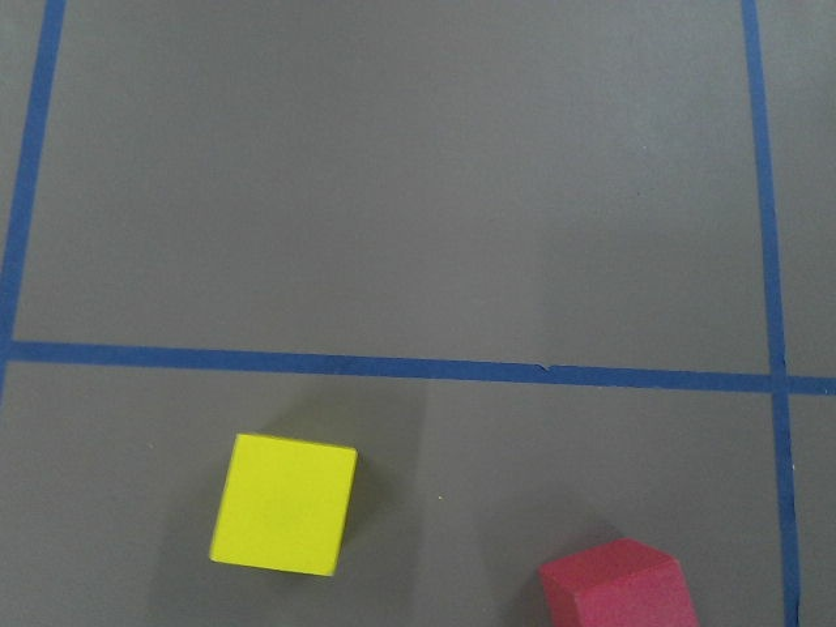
Which direction, left or right, in the image should the red block @ <622, 581> be carried to place it onto the yellow block @ <289, 486>?
=> left
If the two vertical halves of the frame changed places, would the yellow block @ <289, 486> be found to the left of the centre line?
=> no
Looking from the bottom of the picture upward, is the red block @ <622, 581> seen later than the yellow block @ <289, 486>?
=> no
